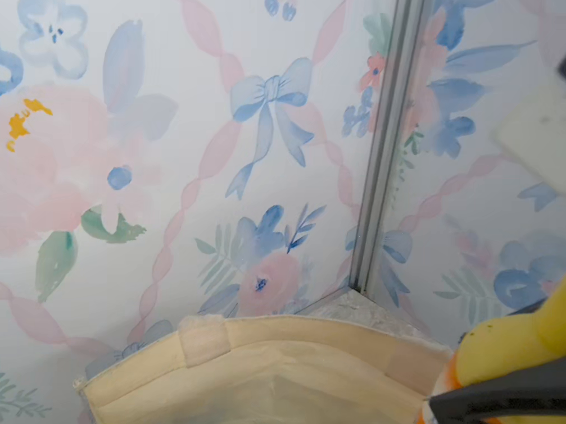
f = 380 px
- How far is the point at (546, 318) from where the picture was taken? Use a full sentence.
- The point at (546, 318) sits 15.3 cm from the camera.
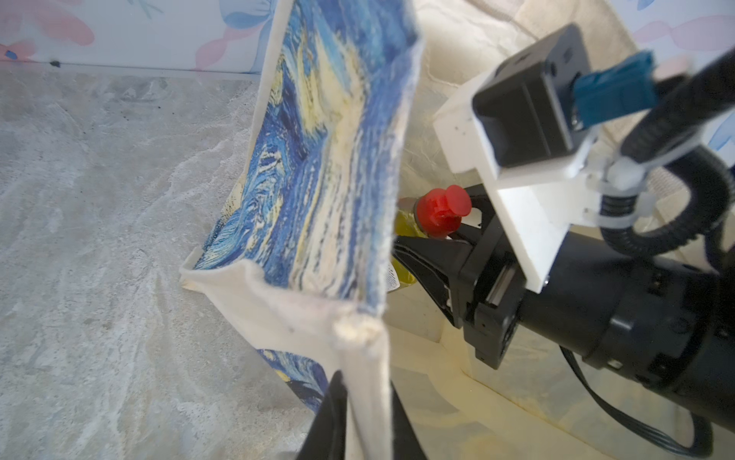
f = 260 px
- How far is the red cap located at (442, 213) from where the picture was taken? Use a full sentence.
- The red cap located at (442, 213) sits 17.2 cm from the camera.
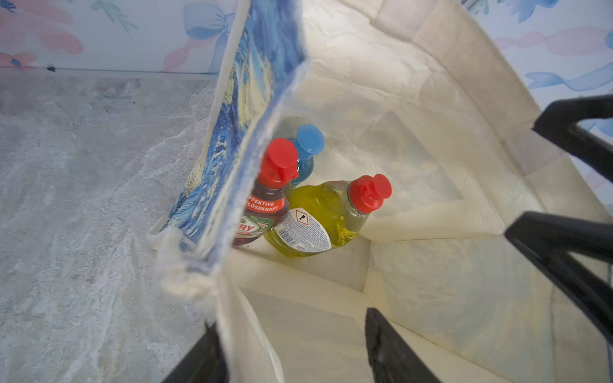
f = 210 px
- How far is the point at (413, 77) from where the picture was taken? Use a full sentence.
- The point at (413, 77) sits 18.4 cm from the camera.
